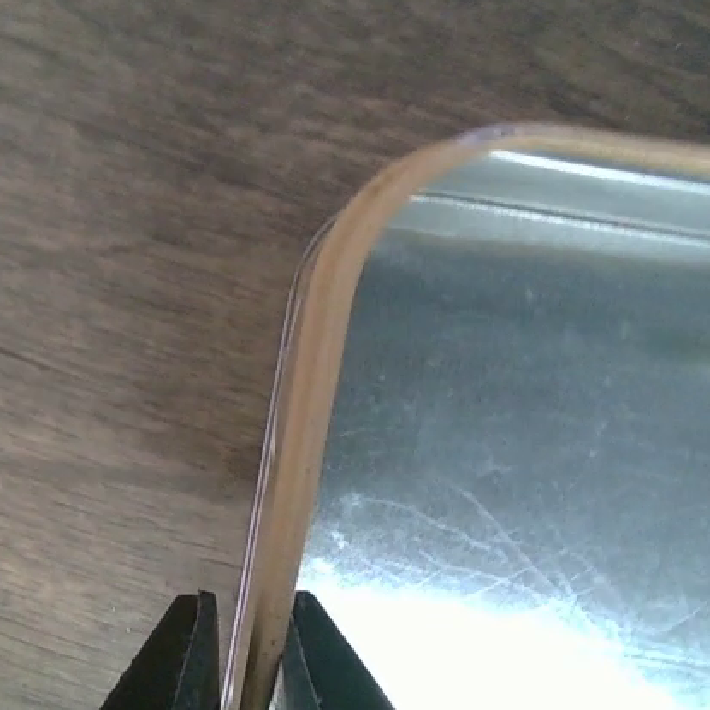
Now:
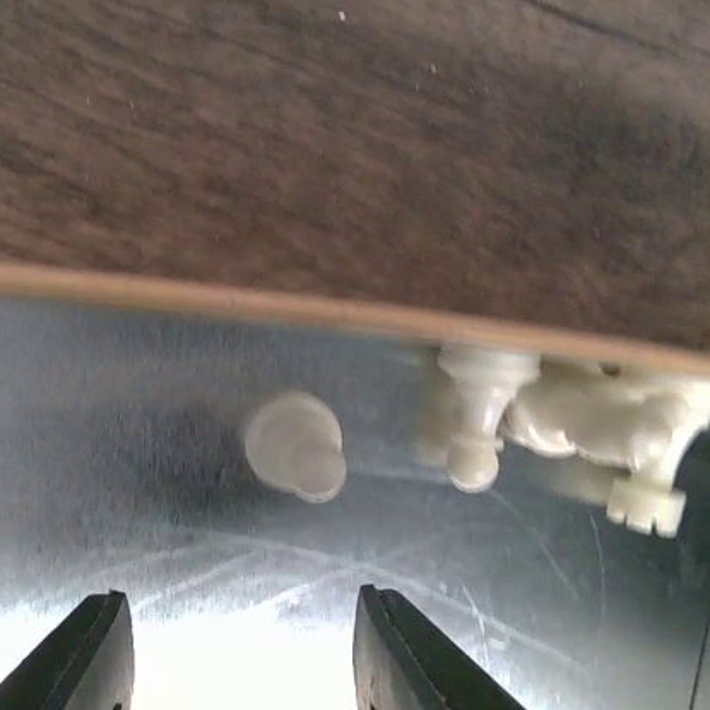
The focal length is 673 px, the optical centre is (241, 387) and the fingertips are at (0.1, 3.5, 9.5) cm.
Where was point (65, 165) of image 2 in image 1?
[608, 106]
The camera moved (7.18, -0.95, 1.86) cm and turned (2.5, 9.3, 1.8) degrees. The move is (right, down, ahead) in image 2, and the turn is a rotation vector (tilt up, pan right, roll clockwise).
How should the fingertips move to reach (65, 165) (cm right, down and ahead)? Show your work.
In image 1: (608, 106)
Lens distortion: small
Corrected for the turn = (608, 106) rotated by (-2.5, -9.3, -1.8) degrees = (465, 149)
Disparity in x = 465 - 65 = 400 px
Pixels from centre = 465 - 241 = 224 px
Depth = (focal length * move right - pixels from centre * move ahead) / disparity = (673 * 7.18 - 224 * 1.86) / 400 = (4832.14 - 416.64) / 400 = 4415.5 / 400 = 11.0 cm
Right of the camera = (x - centre x) * depth / focal length = (65 - 241) * 11.0 / 673 = -2.9 cm
Down from the camera = (y - centre y) * depth / focal length = (165 - 387) * 11.0 / 673 = -3.6 cm
From the fingertips = (right, down, depth) - fingertips = (-2.9, -3.6, 11.0) - (0.1, 3.5, 9.5) = (-3.0, -7.1, 1.5) cm
Between the fingers? no
